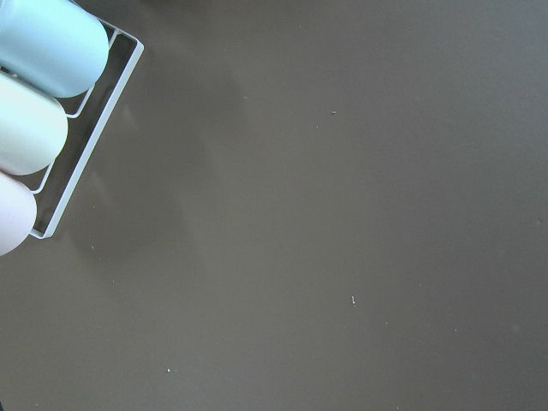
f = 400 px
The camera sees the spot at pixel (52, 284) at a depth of 41.9 cm.
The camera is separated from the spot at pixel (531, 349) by 40.1 cm.
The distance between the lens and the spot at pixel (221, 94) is 40.2 cm.
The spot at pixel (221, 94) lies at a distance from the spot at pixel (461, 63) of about 23.9 cm.
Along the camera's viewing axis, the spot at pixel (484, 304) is 40.1 cm out.
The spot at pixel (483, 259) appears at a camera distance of 39.8 cm.
